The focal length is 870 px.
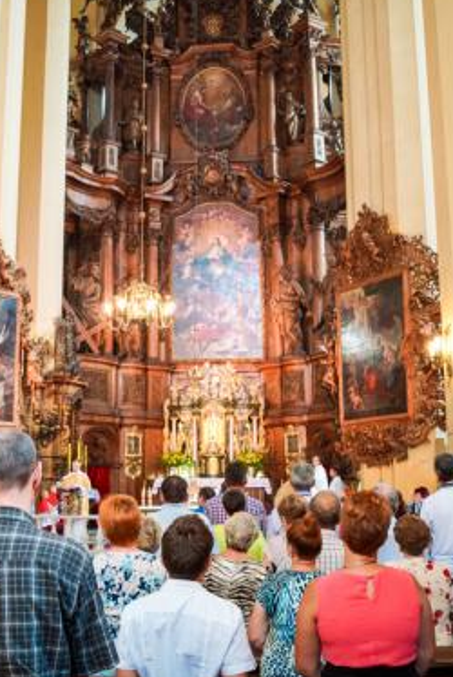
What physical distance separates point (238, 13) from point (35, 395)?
14.4 metres

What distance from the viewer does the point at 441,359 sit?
10.9m

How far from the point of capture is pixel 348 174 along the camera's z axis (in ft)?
46.4

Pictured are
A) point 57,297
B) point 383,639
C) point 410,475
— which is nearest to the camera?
point 383,639

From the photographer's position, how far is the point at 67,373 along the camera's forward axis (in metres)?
16.9

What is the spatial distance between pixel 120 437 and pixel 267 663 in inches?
660

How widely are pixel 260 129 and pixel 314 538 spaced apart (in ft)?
65.6

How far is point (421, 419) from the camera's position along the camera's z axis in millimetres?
11364

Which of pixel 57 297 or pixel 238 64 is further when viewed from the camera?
pixel 238 64

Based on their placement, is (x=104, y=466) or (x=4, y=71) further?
(x=104, y=466)

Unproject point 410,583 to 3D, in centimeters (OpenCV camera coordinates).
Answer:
(56, 75, 270)

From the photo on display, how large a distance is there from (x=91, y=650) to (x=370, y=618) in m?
0.88

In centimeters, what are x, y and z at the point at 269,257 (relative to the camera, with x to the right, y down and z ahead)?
(105, -201, 2155)

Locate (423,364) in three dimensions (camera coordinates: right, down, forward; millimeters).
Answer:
(2530, 335, 11298)

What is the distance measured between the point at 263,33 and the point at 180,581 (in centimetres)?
2204

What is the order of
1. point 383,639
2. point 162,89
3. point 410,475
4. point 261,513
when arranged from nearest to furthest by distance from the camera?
point 383,639, point 261,513, point 410,475, point 162,89

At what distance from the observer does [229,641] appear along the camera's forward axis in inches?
104

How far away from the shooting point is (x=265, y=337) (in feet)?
69.7

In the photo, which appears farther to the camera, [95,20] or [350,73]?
[95,20]

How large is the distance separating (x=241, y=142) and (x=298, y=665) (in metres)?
20.7

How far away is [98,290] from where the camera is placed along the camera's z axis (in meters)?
20.9

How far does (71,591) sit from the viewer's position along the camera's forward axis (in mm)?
2164

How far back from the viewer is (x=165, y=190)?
2197 centimetres
